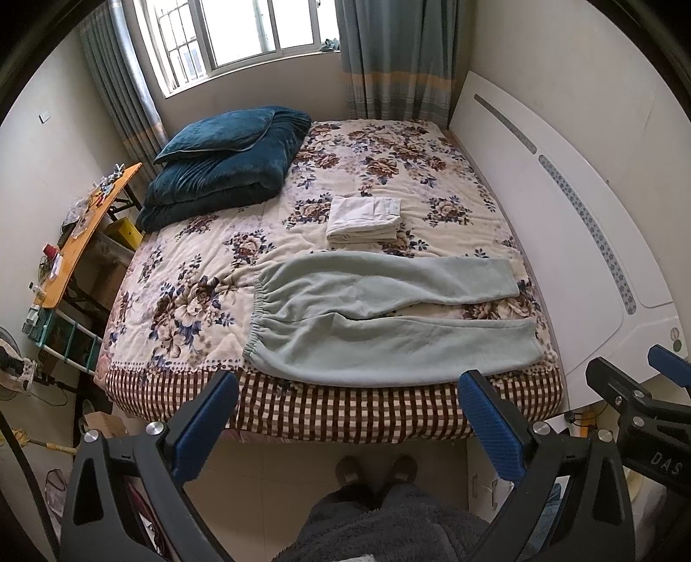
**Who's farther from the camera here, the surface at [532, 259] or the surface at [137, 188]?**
The surface at [137, 188].

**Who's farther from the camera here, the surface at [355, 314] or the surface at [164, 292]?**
The surface at [164, 292].

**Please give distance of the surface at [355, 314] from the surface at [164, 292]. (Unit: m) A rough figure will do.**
0.77 metres.

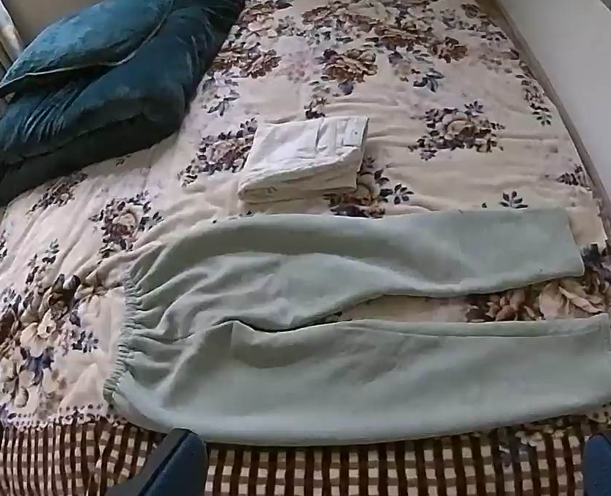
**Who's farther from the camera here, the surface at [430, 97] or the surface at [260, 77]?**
The surface at [260, 77].

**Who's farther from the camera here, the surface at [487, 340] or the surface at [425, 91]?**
The surface at [425, 91].

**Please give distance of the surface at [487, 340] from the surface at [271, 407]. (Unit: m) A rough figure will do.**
0.37 metres.

